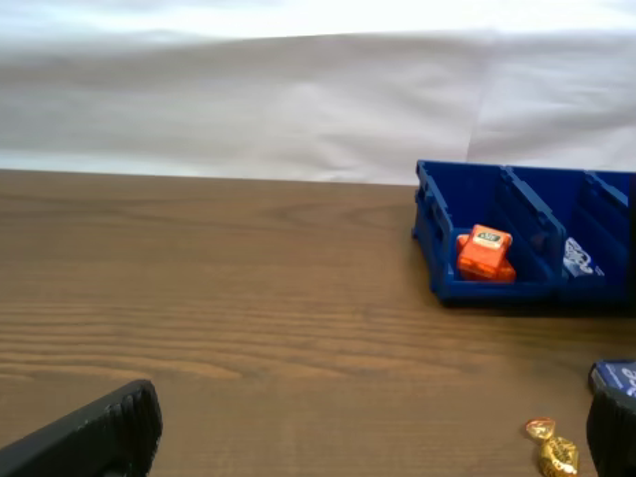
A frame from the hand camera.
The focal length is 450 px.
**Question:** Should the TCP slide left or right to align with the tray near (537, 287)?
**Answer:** right

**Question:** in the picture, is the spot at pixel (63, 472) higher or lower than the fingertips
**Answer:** lower

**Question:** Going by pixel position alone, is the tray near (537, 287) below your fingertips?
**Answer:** no

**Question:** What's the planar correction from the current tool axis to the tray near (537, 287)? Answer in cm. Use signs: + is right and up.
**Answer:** [13.2, -12.6]

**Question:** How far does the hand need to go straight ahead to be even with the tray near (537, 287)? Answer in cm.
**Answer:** 26.4

